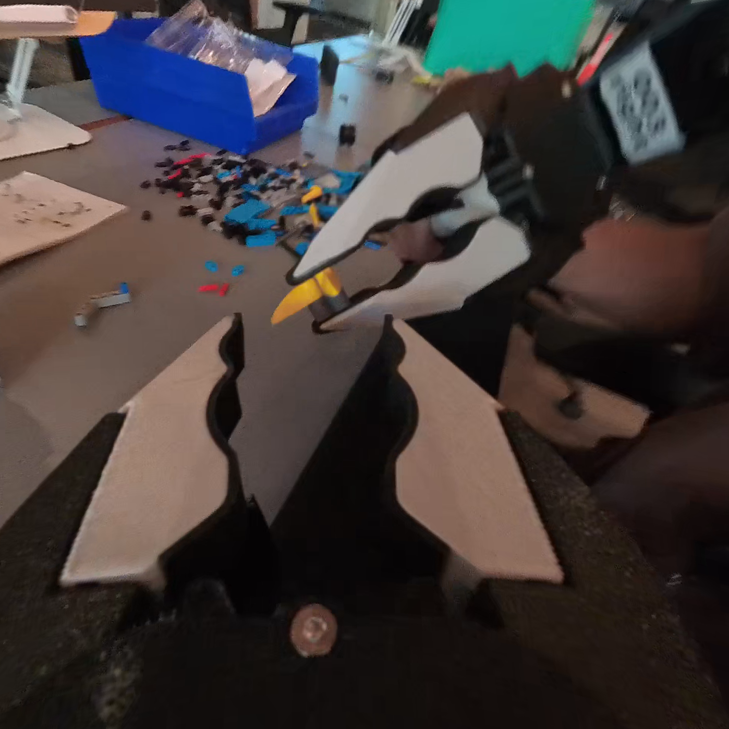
Q1. Give me the depth of pixel x=520, y=373. [millimeters]
A1. 1201

Q2. Please give distance of pixel x=269, y=467 from pixel x=479, y=98. [millimeters]
A2. 218

Q3. Pixel x=684, y=232 and pixel x=166, y=65: which of them is farther from the lens?
A3. pixel x=166, y=65

Q4. Which lies at the greater depth: pixel x=479, y=98 or pixel x=168, y=354?
A4. pixel x=168, y=354

Q5. Pixel x=551, y=560 is it farther from camera than pixel x=269, y=467? Yes or no?
A5. no

